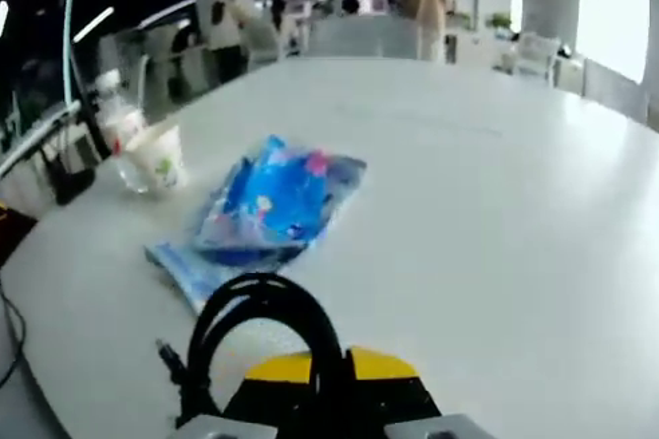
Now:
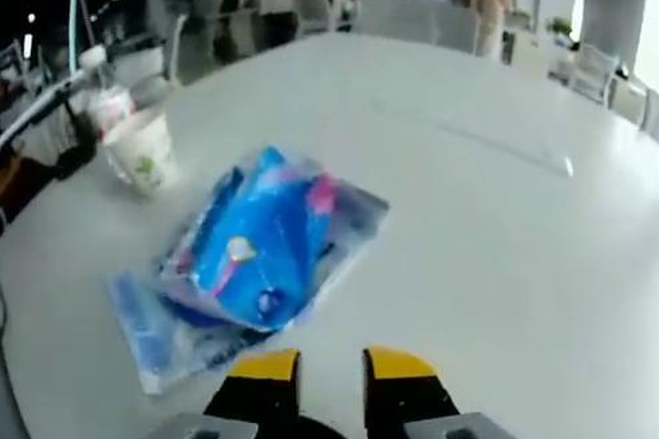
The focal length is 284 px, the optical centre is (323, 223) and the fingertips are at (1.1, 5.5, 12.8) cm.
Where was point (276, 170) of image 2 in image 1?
[279, 151]
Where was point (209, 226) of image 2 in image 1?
[236, 193]
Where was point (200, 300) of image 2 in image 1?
[240, 240]
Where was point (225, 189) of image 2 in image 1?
[239, 173]
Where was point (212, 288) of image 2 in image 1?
[249, 229]
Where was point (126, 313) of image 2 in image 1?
[176, 265]
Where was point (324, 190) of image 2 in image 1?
[319, 161]
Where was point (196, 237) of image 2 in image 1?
[226, 202]
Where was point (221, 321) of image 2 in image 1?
[259, 253]
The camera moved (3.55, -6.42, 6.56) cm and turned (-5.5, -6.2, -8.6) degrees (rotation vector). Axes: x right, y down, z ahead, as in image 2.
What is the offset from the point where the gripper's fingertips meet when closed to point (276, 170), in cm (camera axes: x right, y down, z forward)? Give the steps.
Same point in image 1: (279, 151)
Lens distortion: small
Corrected for the turn = (279, 151) rotated by (5.5, 6.2, 8.6) degrees = (323, 118)
Parallax in y = 118 - 170 = -52 px
Pixels from centre = 118 - 223 = -105 px
Depth = (focal length · move down - pixels from centre · move ahead) / parallax = (284 · (-6.42) - (-105) · 6.56) / (-52) = (-1823.28 - (-688.8)) / (-52) = -1134.48 / (-52) = 21.8 cm
Right of the camera = (x - centre x) · depth / focal length = (276 - 323) · 21.8 / 284 = -3.6 cm
Down from the camera = (y - centre y) · depth / focal length = (170 - 223) · 21.8 / 284 = -4.1 cm
From the fingertips = (right, down, depth) - fingertips = (-3.6, -4.1, 21.8) - (1.1, 5.5, 12.8) = (-4.7, -9.6, 9.0) cm
Between the fingers? no
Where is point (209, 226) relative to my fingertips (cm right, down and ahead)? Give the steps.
Same point in image 1: (236, 193)
Lens distortion: small
Corrected for the turn = (236, 193) rotated by (5.5, 6.2, 8.6) degrees = (275, 156)
Parallax in y = 156 - 226 = -70 px
Pixels from centre = 156 - 223 = -67 px
Depth = (focal length · move down - pixels from centre · move ahead) / parallax = (284 · (-6.42) - (-67) · 6.56) / (-70) = (-1823.28 - (-439.52)) / (-70) = -1383.76 / (-70) = 19.8 cm
Right of the camera ≈ -8.4 cm
Down from the camera ≈ 0.3 cm
From the fingertips = (right, down, depth) - fingertips = (-8.4, 0.3, 19.8) - (1.1, 5.5, 12.8) = (-9.5, -5.2, 7.0) cm
Between the fingers? no
